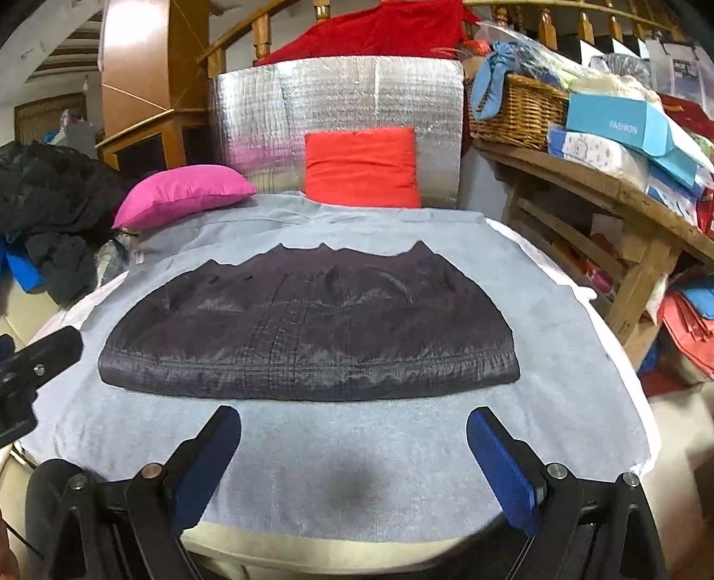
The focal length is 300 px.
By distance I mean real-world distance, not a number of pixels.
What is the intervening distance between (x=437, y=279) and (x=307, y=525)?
36.0 cm

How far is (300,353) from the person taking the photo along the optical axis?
1.042 ft

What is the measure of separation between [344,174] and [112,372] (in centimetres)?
87.2

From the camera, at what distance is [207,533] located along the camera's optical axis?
0.178 meters

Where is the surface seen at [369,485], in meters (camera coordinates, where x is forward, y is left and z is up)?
(0.220, -0.012, -0.170)

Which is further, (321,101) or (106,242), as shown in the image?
(321,101)

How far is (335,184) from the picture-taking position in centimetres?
94.1

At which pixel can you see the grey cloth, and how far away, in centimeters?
(346, 466), 23.8 centimeters

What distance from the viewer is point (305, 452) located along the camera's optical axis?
0.252m

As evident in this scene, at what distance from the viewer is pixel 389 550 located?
0.175 metres

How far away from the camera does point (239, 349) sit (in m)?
0.323

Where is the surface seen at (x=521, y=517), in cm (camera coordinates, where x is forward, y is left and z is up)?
(5.6, -4.8, -6.2)

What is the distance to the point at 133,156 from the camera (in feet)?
2.792

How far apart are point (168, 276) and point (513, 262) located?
29.11 inches

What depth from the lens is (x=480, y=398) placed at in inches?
11.02

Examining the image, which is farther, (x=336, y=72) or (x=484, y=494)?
(x=336, y=72)

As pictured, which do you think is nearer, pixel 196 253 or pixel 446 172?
pixel 196 253

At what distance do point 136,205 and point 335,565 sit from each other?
82.4 centimetres
